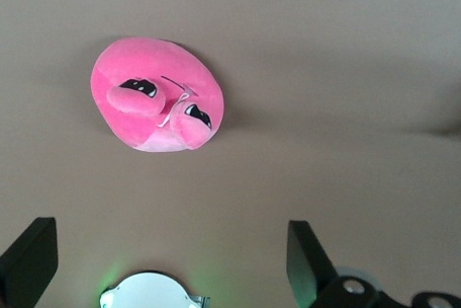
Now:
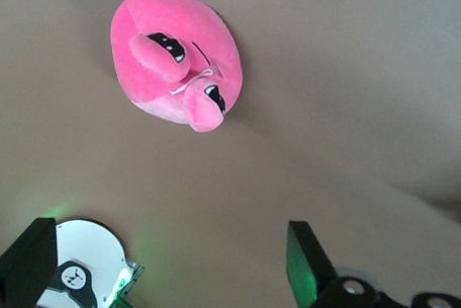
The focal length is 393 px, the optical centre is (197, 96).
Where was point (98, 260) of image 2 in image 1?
[163, 305]
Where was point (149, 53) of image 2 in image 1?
[125, 99]
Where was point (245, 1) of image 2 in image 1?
[197, 24]
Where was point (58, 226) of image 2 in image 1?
[116, 288]
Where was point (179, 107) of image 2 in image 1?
[171, 136]
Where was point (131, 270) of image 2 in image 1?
[199, 304]
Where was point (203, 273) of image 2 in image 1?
[265, 281]
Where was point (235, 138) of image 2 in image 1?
[239, 145]
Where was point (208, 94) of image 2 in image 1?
[189, 114]
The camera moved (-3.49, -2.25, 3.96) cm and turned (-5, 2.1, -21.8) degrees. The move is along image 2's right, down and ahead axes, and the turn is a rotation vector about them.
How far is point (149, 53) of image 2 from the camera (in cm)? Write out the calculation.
Match in image 1: (125, 99)
Lens distortion: small
With the camera's turn undone = (125, 99) rotated by (5, -2.1, 21.8) degrees = (120, 35)
Shift in x = 120 - 149 = -29 px
Pixels from centre = 120 - 197 = -77 px
Depth = (focal length * move right - pixels from centre * move ahead) / shift = (393 * (-3.49) - (-77) * 3.96) / (-29) = (-1371.57 - (-304.92)) / (-29) = -1066.65 / (-29) = 36.8 cm
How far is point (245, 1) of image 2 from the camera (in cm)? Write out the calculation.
Match in image 1: (197, 24)
Lens distortion: small
With the camera's turn undone = (197, 24) rotated by (5, -2.1, 21.8) degrees = (217, -9)
Shift in x = 217 - 245 = -28 px
Pixels from centre = 217 - 197 = 20 px
Depth = (focal length * move right - pixels from centre * move ahead) / shift = (393 * (-3.49) - 20 * 3.96) / (-28) = (-1371.57 - 79.2) / (-28) = -1450.77 / (-28) = 51.8 cm
